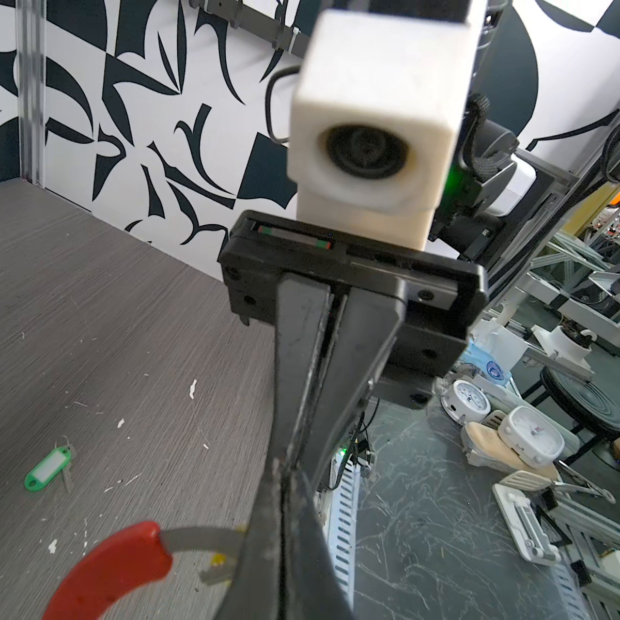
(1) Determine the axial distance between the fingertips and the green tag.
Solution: 0.211 m
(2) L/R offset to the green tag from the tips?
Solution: 0.248 m left
